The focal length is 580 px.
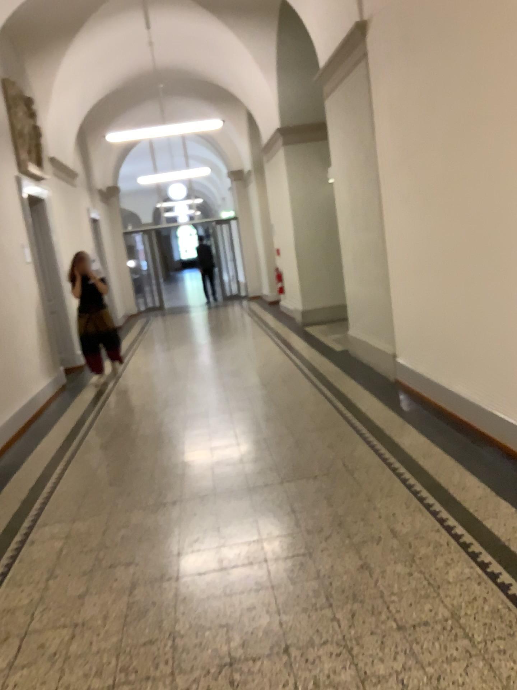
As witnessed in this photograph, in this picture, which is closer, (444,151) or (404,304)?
(444,151)

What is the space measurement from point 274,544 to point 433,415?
1.97m

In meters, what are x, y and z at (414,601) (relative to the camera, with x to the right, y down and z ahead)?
(0.58, 0.97, 2.19)

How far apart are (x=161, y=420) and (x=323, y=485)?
6.75 feet

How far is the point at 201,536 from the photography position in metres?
2.89

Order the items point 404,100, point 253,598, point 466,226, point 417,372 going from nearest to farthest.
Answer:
point 253,598 < point 466,226 < point 404,100 < point 417,372

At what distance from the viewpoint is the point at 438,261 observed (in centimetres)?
396

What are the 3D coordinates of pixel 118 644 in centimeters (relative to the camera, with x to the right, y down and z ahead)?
(-53, 113, 217)

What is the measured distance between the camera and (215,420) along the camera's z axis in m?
4.78

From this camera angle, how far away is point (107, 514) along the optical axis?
3305 millimetres

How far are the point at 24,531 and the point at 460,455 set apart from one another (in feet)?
8.34

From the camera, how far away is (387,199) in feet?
15.7

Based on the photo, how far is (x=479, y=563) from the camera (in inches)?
92.8

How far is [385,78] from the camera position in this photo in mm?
4449

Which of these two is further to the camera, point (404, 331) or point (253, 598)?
point (404, 331)

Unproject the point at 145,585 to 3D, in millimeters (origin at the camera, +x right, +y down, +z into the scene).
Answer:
(-499, 1057, 2539)

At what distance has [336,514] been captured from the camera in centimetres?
294

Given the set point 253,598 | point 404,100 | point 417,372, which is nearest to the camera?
point 253,598

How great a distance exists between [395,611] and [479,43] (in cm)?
280

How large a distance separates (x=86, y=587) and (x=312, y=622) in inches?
42.0

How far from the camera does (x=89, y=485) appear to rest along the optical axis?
3.78 m

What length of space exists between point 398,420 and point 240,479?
1.34 metres
